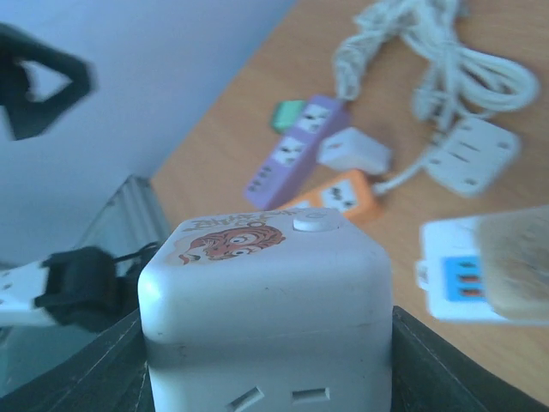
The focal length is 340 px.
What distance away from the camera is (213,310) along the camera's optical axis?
6.9 cm

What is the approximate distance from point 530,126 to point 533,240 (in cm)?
15.8

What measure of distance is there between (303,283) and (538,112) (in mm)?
330

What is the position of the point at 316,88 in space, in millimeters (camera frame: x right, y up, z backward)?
(61, 159, -469)

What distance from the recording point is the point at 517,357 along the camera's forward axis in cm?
23.8

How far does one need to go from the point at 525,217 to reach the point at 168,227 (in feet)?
1.58

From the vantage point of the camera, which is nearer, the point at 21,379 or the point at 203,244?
the point at 203,244

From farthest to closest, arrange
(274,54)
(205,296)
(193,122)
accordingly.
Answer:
(193,122) > (274,54) > (205,296)

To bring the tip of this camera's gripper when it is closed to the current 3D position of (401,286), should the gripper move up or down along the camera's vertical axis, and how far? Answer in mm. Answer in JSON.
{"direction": "down", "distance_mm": 41}

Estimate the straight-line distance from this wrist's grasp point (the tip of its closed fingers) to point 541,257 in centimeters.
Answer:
16.7

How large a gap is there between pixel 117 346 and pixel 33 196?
696 mm

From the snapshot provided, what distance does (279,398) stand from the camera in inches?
2.95

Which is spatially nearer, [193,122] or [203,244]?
[203,244]

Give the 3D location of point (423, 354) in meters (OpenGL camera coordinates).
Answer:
(0.031, -0.031, -0.069)

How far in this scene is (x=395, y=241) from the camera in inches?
12.66

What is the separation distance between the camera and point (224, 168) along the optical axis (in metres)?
0.52

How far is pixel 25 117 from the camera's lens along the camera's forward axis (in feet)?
0.65

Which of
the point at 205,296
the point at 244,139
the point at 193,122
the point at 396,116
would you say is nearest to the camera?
the point at 205,296

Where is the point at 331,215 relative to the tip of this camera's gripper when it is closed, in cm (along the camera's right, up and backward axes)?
(1.7, 3.0, -0.4)

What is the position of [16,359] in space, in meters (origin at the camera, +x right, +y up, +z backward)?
(-0.523, -0.319, -0.684)

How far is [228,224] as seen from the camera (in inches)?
4.04

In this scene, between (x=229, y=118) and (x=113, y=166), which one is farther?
(x=113, y=166)

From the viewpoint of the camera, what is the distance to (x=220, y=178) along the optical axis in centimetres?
51.9

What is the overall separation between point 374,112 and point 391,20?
10.6cm

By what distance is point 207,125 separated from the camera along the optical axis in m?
0.60

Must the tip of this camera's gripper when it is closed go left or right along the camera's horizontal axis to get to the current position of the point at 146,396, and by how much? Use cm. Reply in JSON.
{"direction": "left", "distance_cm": 3.1}

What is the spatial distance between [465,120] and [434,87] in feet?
0.16
